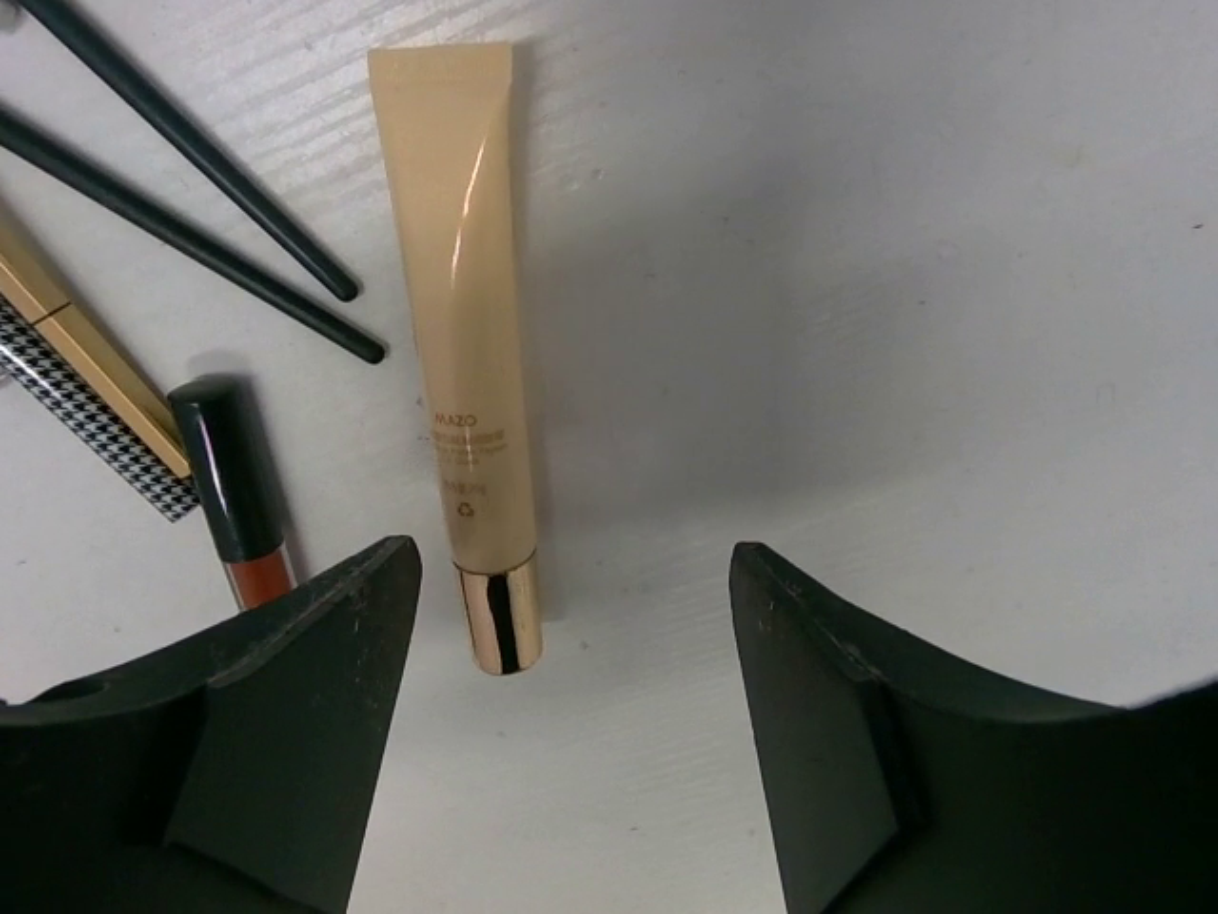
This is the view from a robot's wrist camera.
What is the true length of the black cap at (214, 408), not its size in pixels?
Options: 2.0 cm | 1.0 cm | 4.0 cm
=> 4.0 cm
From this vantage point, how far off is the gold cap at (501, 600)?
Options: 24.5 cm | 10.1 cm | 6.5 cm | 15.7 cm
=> 15.7 cm
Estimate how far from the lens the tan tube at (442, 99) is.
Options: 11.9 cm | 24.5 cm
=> 11.9 cm
